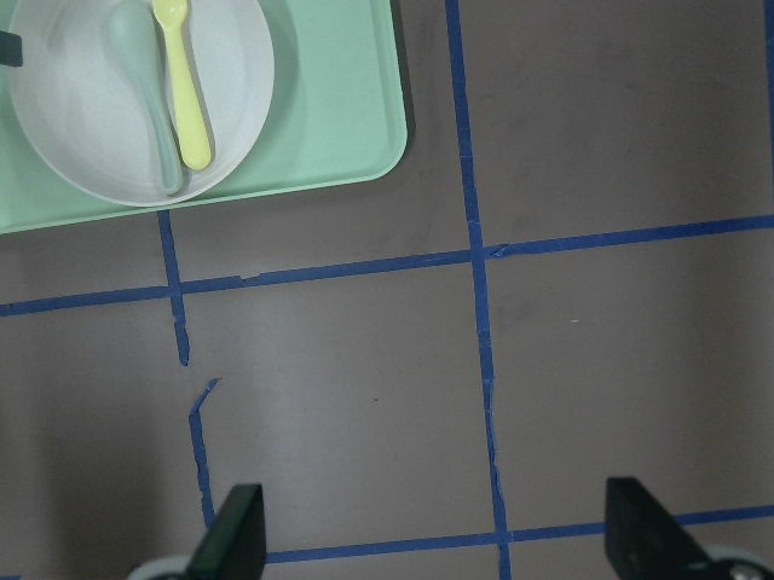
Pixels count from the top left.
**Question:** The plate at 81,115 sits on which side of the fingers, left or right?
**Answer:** left

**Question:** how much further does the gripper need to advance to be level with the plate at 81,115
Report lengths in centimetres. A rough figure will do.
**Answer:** 29

